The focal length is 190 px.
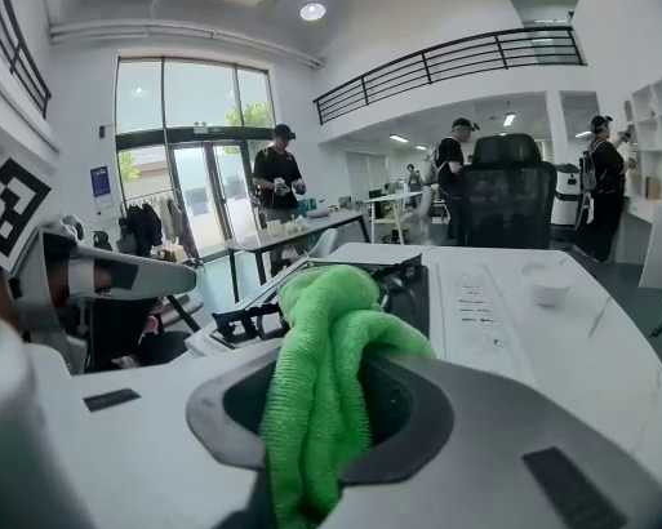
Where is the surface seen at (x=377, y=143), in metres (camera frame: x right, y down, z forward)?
(1.465, -3.700, 5.253)

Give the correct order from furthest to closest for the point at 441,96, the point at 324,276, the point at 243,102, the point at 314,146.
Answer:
the point at 314,146, the point at 243,102, the point at 441,96, the point at 324,276

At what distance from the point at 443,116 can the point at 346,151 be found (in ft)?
9.65

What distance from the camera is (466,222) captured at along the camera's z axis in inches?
35.21

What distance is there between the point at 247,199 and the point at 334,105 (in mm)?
3222

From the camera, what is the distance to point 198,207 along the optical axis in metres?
3.19

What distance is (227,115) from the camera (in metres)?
3.08

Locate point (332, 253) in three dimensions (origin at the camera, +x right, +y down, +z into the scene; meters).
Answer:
(0.004, -0.035, 0.630)

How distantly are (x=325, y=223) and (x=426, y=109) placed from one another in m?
3.45

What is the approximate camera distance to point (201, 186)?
3160 millimetres

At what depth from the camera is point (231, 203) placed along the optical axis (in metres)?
3.63

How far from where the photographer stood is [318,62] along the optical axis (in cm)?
354.6

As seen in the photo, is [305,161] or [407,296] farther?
[305,161]

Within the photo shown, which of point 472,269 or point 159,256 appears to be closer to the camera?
point 472,269

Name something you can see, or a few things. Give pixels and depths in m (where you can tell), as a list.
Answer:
- stove (408, 298): 0.220 m
- cloth (320, 392)

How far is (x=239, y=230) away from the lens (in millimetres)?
3859

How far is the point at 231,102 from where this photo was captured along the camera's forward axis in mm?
3048

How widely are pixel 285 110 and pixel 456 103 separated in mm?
3688
